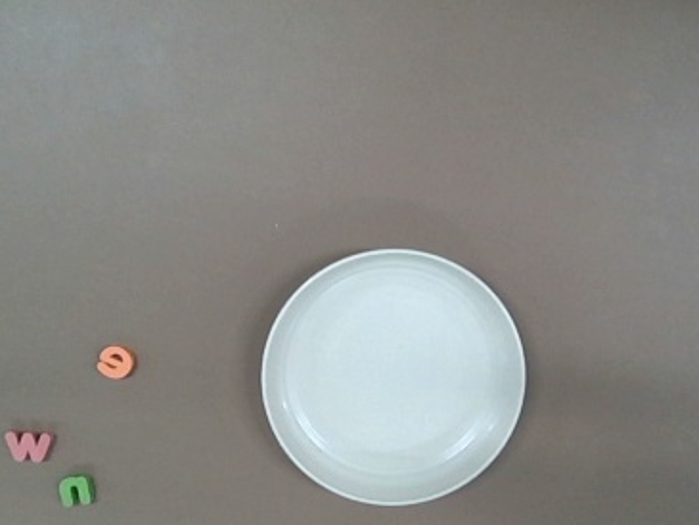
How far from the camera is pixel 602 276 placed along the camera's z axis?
563mm

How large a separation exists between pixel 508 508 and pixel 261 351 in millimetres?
235

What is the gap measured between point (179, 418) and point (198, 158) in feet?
0.67

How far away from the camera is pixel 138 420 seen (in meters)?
0.59

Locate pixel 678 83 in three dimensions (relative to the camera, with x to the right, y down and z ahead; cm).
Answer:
(24.6, -13.3, 54.8)

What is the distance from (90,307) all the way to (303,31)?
0.26m

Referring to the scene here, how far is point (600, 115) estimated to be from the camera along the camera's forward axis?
55.2 centimetres

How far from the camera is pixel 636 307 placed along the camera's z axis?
565 mm

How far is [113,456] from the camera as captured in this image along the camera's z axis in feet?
1.94

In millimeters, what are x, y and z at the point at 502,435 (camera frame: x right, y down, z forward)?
(118, 133, 557)

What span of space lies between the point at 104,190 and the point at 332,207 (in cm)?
17.2

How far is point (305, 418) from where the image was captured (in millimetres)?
574

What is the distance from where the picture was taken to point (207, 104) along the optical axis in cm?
56.1

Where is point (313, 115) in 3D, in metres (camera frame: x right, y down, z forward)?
(-0.026, -0.108, 0.559)

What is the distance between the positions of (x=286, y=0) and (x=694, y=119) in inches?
12.42

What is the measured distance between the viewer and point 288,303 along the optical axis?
1.799 feet

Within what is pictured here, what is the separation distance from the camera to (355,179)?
563mm

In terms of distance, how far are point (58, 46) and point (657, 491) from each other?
576mm
